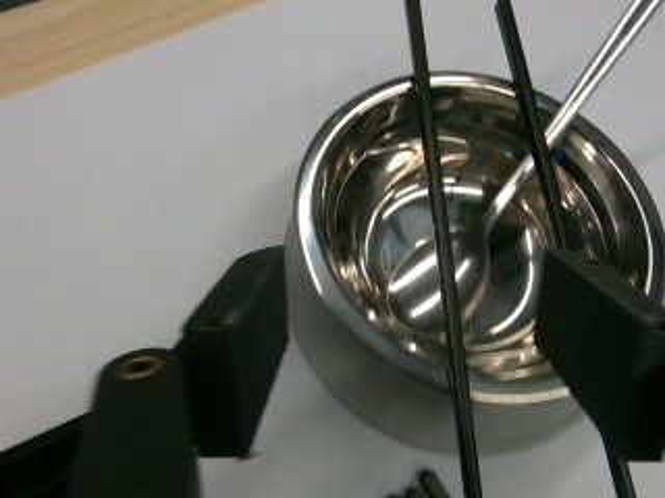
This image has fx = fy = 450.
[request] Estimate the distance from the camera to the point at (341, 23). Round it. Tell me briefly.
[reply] The scene depth at the point at (341, 23) is 0.28 meters.
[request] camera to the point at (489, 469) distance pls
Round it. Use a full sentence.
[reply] The camera is separated from the point at (489, 469) by 0.17 meters.
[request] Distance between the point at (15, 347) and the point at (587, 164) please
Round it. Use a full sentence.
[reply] From the point at (15, 347) to the point at (587, 164) it is 0.24 meters.
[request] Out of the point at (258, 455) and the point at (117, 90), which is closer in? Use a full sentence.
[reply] For the point at (258, 455) versus the point at (117, 90), closer to the camera is the point at (258, 455).
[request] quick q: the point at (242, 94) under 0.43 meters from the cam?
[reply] Yes.
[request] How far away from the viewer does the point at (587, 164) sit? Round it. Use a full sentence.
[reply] By my estimate, the point at (587, 164) is 0.18 meters from the camera.
